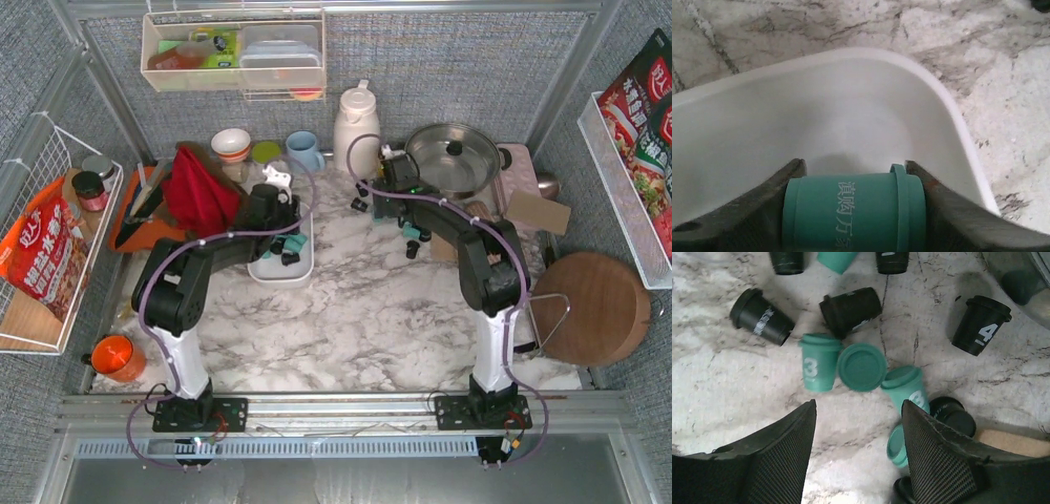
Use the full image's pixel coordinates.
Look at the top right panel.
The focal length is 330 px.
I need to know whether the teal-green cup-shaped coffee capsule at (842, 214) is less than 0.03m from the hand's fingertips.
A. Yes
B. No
B

